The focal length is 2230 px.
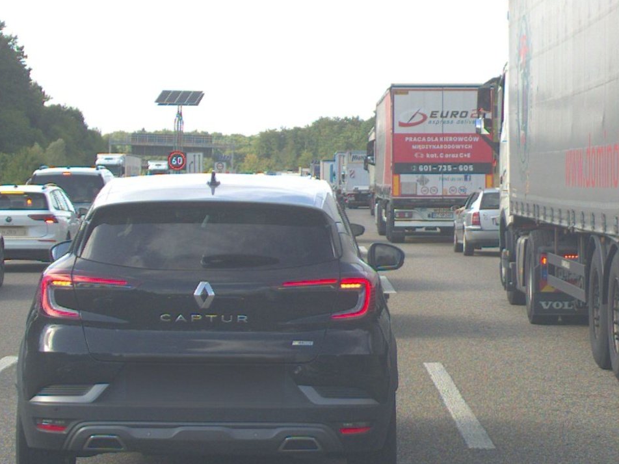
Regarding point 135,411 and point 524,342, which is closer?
point 135,411

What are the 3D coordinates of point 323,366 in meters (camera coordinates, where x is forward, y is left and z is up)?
(9.94, -0.06, -0.60)

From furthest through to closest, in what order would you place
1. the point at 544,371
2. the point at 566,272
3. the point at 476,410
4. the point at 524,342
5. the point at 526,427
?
the point at 566,272 > the point at 524,342 > the point at 544,371 > the point at 476,410 > the point at 526,427

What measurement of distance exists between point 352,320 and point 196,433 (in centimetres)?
85

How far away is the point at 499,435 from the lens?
13540 mm

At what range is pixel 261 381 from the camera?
32.8 ft

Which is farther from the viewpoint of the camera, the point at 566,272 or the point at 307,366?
the point at 566,272

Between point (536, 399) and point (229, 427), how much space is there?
20.6 ft

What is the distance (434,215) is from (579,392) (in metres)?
38.7

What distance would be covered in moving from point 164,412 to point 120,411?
0.68ft

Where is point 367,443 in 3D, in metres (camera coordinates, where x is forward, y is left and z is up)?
(10.00, -0.26, -0.94)

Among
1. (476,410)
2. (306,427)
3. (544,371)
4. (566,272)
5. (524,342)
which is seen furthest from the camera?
(566,272)

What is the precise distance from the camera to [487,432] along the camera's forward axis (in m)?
13.6

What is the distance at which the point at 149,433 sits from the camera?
32.4ft

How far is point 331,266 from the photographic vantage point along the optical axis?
33.2 ft

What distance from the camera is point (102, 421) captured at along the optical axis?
9.89m

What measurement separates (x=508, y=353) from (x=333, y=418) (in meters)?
9.93

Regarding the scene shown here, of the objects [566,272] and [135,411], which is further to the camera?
[566,272]

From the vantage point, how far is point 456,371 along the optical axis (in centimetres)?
1805

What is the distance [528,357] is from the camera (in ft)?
64.1

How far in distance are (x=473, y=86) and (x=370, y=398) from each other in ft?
148

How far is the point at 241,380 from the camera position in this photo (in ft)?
32.6

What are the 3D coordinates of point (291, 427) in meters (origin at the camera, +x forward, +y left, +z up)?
(9.86, 0.08, -0.86)
